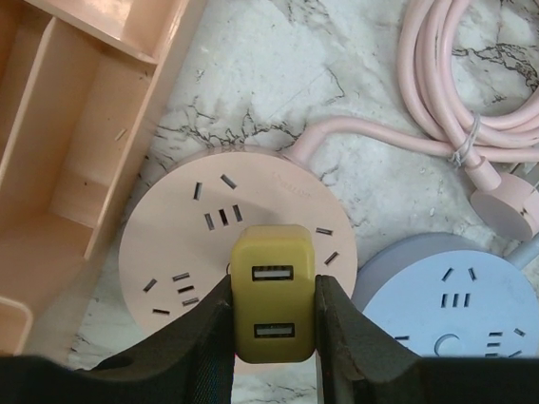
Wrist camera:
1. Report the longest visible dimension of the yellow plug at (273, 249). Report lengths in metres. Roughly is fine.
Estimated 0.04 metres.
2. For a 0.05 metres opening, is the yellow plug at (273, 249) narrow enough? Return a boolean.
True
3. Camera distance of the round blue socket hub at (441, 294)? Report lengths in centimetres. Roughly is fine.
The camera is 21 centimetres from the round blue socket hub at (441, 294).
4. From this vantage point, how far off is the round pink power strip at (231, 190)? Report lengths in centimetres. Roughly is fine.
I'd say 18 centimetres.
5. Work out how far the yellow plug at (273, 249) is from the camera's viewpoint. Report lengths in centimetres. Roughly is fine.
Approximately 12 centimetres.
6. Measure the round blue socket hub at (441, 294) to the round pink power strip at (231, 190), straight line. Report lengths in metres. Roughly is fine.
Roughly 0.12 metres.
